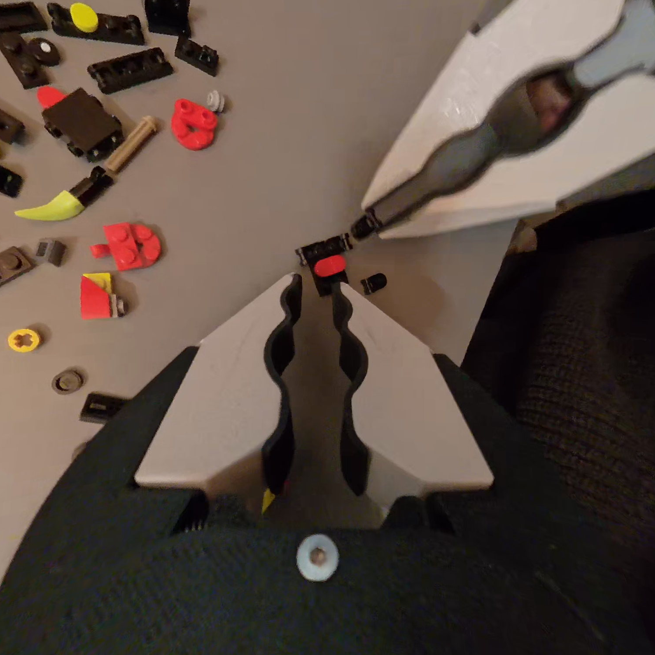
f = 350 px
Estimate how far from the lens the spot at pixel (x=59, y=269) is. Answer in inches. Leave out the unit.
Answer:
4.7
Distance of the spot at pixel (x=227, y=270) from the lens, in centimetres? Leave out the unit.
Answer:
14.6
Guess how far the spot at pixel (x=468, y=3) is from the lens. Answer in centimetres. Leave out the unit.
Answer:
22.1
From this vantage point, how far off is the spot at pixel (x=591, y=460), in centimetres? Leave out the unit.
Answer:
16.0
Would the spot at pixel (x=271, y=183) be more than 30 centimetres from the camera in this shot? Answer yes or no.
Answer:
No
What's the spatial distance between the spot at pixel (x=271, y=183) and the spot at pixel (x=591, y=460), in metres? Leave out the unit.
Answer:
0.189
